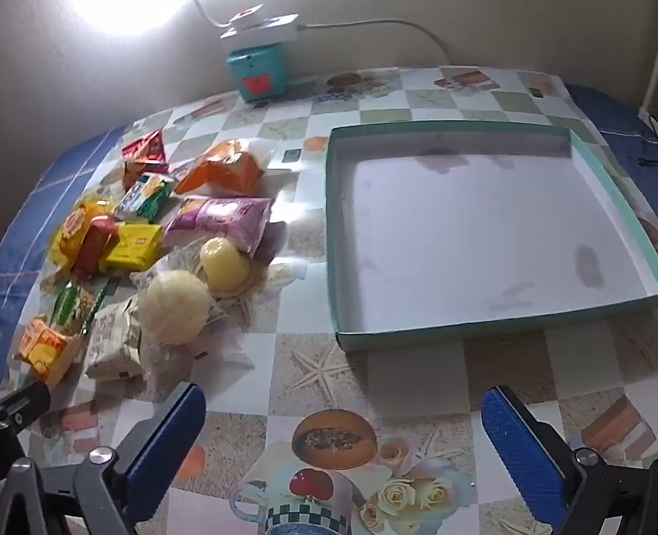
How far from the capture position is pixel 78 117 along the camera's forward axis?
533 millimetres

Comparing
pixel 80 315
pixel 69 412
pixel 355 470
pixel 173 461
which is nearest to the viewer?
pixel 173 461

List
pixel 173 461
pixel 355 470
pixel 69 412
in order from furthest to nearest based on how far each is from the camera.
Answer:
pixel 69 412
pixel 355 470
pixel 173 461

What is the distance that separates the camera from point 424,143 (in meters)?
0.337

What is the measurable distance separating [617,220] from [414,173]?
226 millimetres

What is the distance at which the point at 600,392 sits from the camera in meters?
0.169

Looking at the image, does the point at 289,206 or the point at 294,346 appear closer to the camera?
the point at 294,346

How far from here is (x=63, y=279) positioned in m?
0.323

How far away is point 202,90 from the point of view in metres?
0.526

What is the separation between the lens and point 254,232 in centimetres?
27.7

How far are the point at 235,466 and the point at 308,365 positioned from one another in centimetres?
8.8

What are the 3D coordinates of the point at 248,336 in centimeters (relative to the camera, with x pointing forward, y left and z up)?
(24.4, 6.1, -5.2)

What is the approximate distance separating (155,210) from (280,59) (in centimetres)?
29.5

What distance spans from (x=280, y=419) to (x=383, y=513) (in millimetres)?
92

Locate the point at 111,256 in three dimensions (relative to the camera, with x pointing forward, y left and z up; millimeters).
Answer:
(300, 231, 15)

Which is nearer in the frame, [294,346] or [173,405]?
[173,405]

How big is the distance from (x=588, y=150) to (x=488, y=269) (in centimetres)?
21.9

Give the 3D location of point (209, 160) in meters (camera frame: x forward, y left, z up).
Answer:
(0.310, 0.120, 0.109)

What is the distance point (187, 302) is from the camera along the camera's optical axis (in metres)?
0.227

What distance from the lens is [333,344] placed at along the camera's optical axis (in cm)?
23.1

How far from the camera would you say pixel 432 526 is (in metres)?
0.145

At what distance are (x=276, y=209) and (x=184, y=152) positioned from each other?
0.216 meters

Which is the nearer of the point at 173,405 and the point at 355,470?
the point at 173,405
